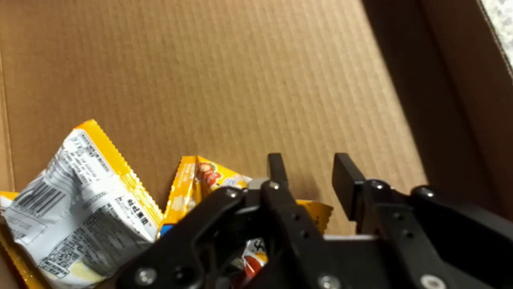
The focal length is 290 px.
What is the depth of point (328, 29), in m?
0.207
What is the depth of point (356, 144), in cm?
19.2
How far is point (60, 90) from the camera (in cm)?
23.1
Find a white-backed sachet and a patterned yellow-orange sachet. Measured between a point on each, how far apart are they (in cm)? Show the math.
White-backed sachet: pixel (84, 209), depth ≈ 17.7 cm
Patterned yellow-orange sachet: pixel (206, 181), depth ≈ 18.4 cm
Offset in the image plane ≈ 7.4 cm
Depth offset = 18.4 - 17.7 = 0.7 cm
Total distance = sqrt(offset in the image plane^2 + depth offset^2) = sqrt(7.4^2 + 0.7^2) = 7.4 cm
